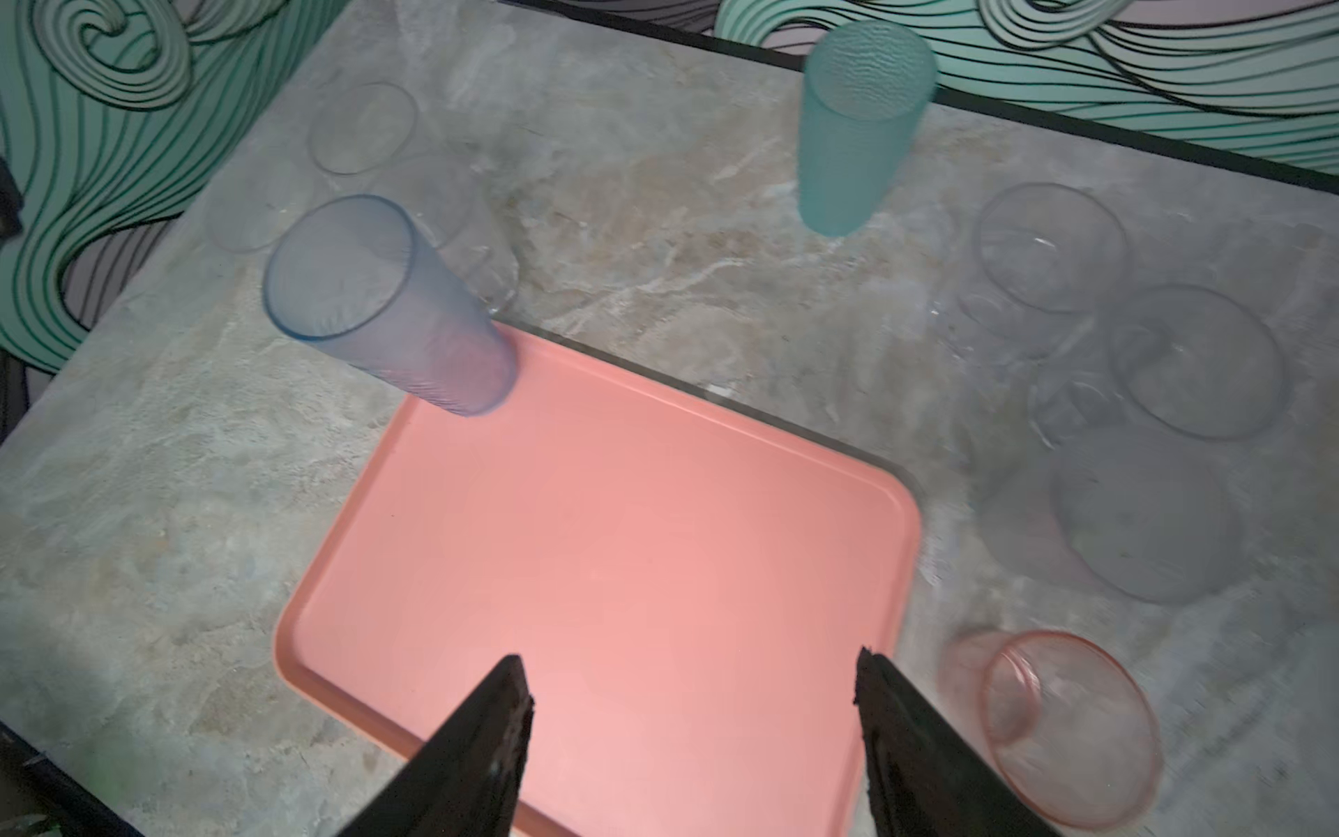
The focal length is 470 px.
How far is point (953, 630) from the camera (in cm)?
29.8
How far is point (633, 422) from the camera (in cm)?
35.3
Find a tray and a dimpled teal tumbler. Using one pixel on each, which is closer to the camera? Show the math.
Tray: at (611, 530), depth ≈ 33.0 cm
Dimpled teal tumbler: at (872, 71), depth ≈ 29.9 cm
Compare the depths: 29.9 < 33.0
Closer to the camera: dimpled teal tumbler
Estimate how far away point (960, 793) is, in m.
0.062
